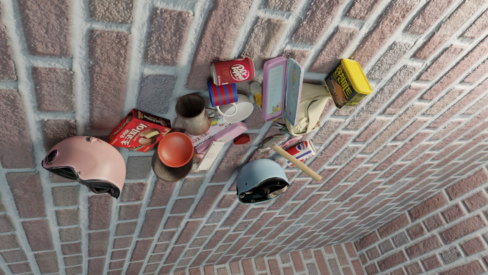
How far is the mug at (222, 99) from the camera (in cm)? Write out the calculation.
Edge pixels: (226, 84), (226, 116)
Physical size ≈ 9.5 cm
Size in the image = 116 - 84 = 32 px
Focal length ≈ 350 px
Depth = focal length × physical size / size in the image = 350 × 9.5 / 32 = 103.9 cm
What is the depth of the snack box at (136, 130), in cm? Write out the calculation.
Edge pixels: (108, 142), (170, 120)
Physical size ≈ 20.8 cm
Size in the image = √((170 - 108)² + (142 - 120)²) = 66 px
Depth = focal length × physical size / size in the image = 350 × 20.8 / 66 = 110.3 cm
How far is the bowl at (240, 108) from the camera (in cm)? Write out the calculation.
Edge pixels: (223, 119), (250, 100)
Physical size ≈ 10.5 cm
Size in the image = √((250 - 223)² + (119 - 100)²) = 33 px
Depth = focal length × physical size / size in the image = 350 × 10.5 / 33 = 111.4 cm
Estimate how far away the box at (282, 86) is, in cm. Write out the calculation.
Edge pixels: (279, 56), (273, 120)
Physical size ≈ 19.1 cm
Size in the image = √((279 - 273)² + (120 - 56)²) = 64 px
Depth = focal length × physical size / size in the image = 350 × 19.1 / 64 = 104.5 cm
